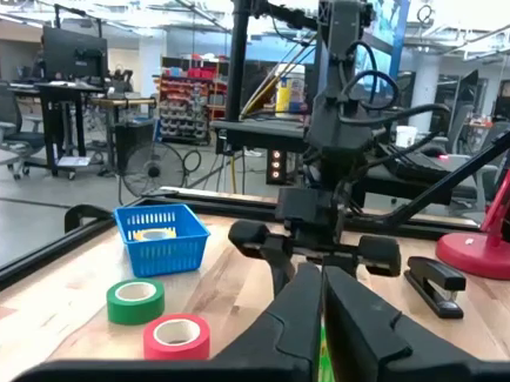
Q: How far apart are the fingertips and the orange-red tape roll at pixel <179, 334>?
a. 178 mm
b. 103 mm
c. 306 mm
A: c
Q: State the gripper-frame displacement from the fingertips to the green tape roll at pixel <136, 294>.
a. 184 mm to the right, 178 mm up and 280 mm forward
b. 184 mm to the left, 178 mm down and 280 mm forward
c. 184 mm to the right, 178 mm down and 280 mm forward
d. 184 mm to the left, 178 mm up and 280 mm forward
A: b
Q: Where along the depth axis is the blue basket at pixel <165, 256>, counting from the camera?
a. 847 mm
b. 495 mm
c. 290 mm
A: b
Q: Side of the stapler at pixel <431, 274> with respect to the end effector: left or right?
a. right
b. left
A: a
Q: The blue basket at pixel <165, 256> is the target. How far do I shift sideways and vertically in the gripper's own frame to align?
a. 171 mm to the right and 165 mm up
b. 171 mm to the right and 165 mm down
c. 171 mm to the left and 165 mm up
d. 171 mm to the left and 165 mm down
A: d
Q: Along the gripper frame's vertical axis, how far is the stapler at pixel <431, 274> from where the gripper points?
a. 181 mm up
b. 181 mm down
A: b
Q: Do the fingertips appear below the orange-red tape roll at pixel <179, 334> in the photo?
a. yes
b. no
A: b
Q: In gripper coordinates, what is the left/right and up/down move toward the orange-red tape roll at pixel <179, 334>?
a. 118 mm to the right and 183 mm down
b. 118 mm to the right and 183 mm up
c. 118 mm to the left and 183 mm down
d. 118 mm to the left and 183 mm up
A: c
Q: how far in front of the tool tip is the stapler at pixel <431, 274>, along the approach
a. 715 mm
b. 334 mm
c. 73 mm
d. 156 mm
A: b
